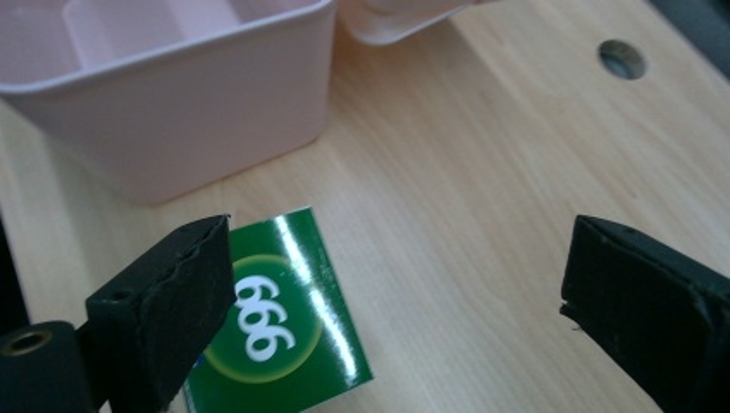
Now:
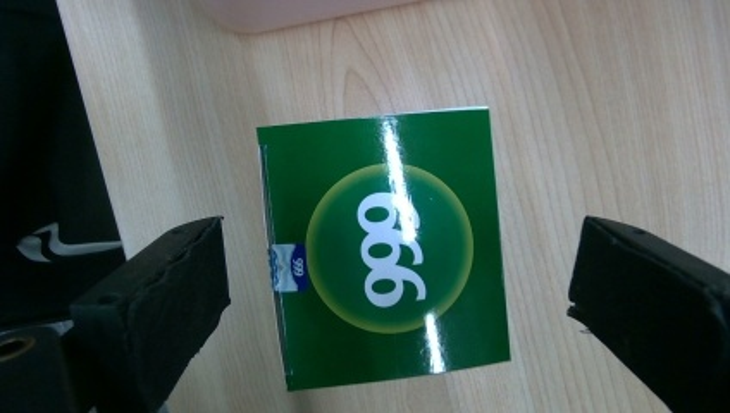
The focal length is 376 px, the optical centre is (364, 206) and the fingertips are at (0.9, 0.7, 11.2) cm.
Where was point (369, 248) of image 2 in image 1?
[244, 319]
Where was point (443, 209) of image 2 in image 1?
[291, 279]
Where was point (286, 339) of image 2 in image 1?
[193, 408]
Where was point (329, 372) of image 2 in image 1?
out of view
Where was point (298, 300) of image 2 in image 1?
[199, 373]
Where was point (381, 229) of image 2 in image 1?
[251, 303]
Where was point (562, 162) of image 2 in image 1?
[414, 236]
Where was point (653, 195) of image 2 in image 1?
[489, 242]
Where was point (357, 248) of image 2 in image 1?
[236, 321]
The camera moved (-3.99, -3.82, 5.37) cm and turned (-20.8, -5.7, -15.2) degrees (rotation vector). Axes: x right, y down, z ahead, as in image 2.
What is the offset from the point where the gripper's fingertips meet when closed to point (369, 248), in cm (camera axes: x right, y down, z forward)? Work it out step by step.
Match in image 1: (244, 319)
Lens distortion: small
With the camera's turn undone = (244, 319) rotated by (20.8, 5.7, 15.2) degrees = (280, 151)
Parallax in y = 151 - 248 = -97 px
Pixels from centre = 151 - 206 = -55 px
Depth = (focal length * move down - pixels from centre * move ahead) / parallax = (376 * (-3.82) - (-55) * 5.37) / (-97) = (-1436.32 - (-295.35)) / (-97) = -1140.97 / (-97) = 11.8 cm
Right of the camera = (x - centre x) * depth / focal length = (369 - 364) * 11.8 / 376 = 0.2 cm
Down from the camera = (y - centre y) * depth / focal length = (248 - 206) * 11.8 / 376 = 1.3 cm
From the fingertips = (right, down, depth) - fingertips = (0.2, 1.3, 11.8) - (0.9, 0.7, 11.2) = (-0.7, 0.6, 0.6) cm
Would the fingertips close on that exact spot? yes
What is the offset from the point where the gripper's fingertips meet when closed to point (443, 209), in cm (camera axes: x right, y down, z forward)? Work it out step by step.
Match in image 1: (291, 279)
Lens distortion: small
With the camera's turn undone = (291, 279) rotated by (20.8, 5.7, 15.2) degrees = (331, 126)
Parallax in x = 331 - 443 = -112 px
Pixels from centre = 331 - 364 = -33 px
Depth = (focal length * move right - pixels from centre * move ahead) / parallax = (376 * (-3.99) - (-33) * 5.37) / (-112) = (-1500.24 - (-177.21)) / (-112) = -1323.03 / (-112) = 11.8 cm
Right of the camera = (x - centre x) * depth / focal length = (443 - 364) * 11.8 / 376 = 2.5 cm
Down from the camera = (y - centre y) * depth / focal length = (209 - 206) * 11.8 / 376 = 0.1 cm
From the fingertips = (right, down, depth) - fingertips = (2.5, 0.1, 11.8) - (0.9, 0.7, 11.2) = (1.6, -0.6, 0.6) cm
Would the fingertips close on that exact spot? maybe
